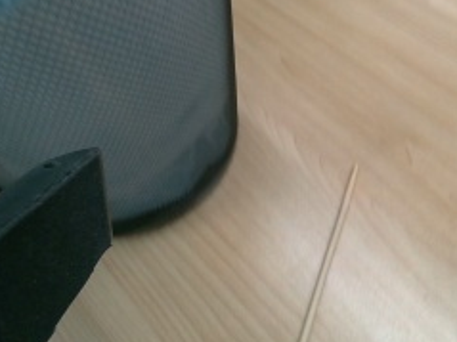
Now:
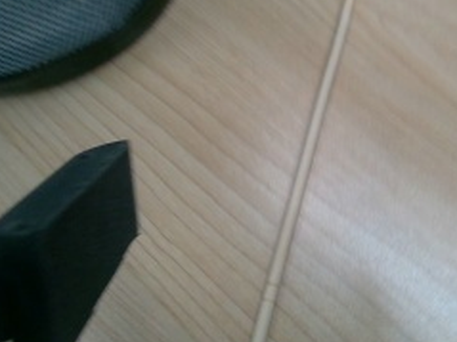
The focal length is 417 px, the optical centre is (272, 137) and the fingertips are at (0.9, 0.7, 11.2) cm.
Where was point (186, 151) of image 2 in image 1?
[232, 295]
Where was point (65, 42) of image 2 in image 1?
[153, 199]
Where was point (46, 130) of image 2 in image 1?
[136, 267]
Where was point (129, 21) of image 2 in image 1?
[196, 188]
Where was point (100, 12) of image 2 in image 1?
[176, 179]
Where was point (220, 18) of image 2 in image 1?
[259, 189]
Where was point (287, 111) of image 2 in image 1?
[302, 272]
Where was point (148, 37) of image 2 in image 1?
[208, 200]
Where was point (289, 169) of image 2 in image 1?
[301, 316]
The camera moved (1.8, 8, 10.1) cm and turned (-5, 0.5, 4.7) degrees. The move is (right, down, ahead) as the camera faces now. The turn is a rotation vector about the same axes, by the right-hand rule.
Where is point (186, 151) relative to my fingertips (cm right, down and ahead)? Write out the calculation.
Same point in image 1: (232, 295)
Lens distortion: small
With the camera's turn undone = (232, 295) rotated by (5, -0.5, -4.7) degrees = (241, 258)
Disparity in y = 258 − 151 = 107 px
Pixels from centre = 258 − 137 = 121 px
Depth = (focal length × move down − pixels from centre × move ahead) ÷ disparity = (417 × 8 − 121 × 10.1) ÷ 107 = (3336 − 1222.1) ÷ 107 = 2113.9 ÷ 107 = 19.8 cm
Right of the camera = (x − centre x) × depth ÷ focal length = (186 − 272) × 19.8 ÷ 417 = -4.1 cm
Down from the camera = (y − centre y) × depth ÷ focal length = (151 − 137) × 19.8 ÷ 417 = 0.7 cm
Offset = (right, down, depth) − fingertips = (-4.1, 0.7, 19.8) − (0.9, 0.7, 11.2) = (-5.0, 0.0, 8.6) cm
Is that point where the fingertips would close? no
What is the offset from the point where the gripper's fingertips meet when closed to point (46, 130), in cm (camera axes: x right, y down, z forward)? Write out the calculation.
Same point in image 1: (136, 267)
Lens distortion: small
With the camera's turn undone = (136, 267) rotated by (5, -0.5, -4.7) degrees = (145, 239)
Disparity in y = 239 − 130 = 109 px
Pixels from centre = 239 − 137 = 102 px
Depth = (focal length × move down − pixels from centre × move ahead) ÷ disparity = (417 × 8 − 102 × 10.1) ÷ 109 = (3336 − 1030.2) ÷ 109 = 2305.8 ÷ 109 = 21.2 cm
Right of the camera = (x − centre x) × depth ÷ focal length = (46 − 272) × 21.2 ÷ 417 = -11.5 cm
Down from the camera = (y − centre y) × depth ÷ focal length = (130 − 137) × 21.2 ÷ 417 = -0.4 cm
Offset = (right, down, depth) − fingertips = (-11.5, -0.4, 21.2) − (0.9, 0.7, 11.2) = (-12.4, -1.1, 10.0) cm
Is that point where the fingertips would close? no
